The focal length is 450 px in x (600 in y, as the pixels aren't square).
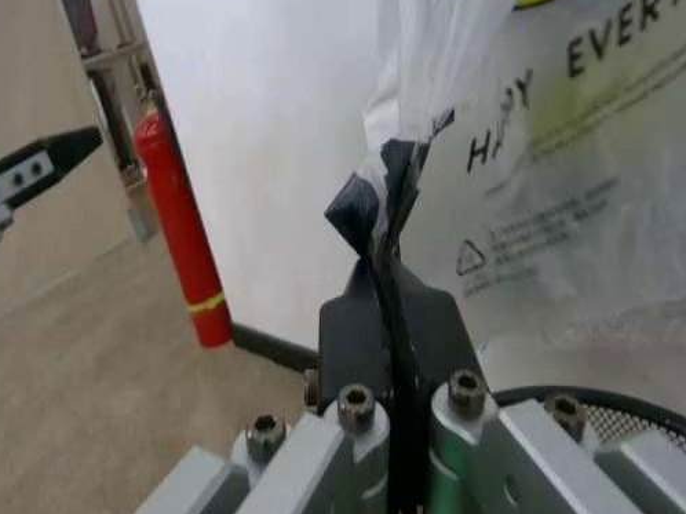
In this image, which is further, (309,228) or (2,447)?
(2,447)

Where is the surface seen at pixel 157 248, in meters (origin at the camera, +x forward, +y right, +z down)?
(1.913, -0.803, -0.026)

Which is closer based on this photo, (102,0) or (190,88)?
(190,88)

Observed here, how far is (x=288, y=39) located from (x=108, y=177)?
5.693ft

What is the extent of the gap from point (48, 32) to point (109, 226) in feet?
2.13

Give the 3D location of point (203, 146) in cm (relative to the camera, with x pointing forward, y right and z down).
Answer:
(87.4, -27.4, -16.1)

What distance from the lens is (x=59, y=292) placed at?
5.924 ft

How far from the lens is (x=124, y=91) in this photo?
3.45 metres

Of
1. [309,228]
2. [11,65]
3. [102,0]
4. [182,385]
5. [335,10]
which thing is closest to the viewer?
[335,10]

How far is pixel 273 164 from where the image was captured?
746mm

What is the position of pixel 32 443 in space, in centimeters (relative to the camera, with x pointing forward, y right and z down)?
(97.3, -70.3, 31.6)

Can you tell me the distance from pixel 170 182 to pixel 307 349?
42.8 centimetres

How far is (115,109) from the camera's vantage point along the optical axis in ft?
11.43

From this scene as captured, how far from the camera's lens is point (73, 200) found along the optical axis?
194.8 centimetres

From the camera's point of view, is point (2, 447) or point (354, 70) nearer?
point (354, 70)

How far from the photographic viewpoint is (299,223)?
0.75 metres

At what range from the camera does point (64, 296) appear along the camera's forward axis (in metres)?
1.75

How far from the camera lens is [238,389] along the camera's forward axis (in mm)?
915

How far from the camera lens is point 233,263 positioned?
94.5 cm

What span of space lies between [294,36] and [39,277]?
5.841ft

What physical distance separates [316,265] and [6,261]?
1697 mm

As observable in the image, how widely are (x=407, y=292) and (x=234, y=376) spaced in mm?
898

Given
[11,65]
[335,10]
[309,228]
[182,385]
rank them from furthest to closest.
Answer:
[11,65] → [182,385] → [309,228] → [335,10]
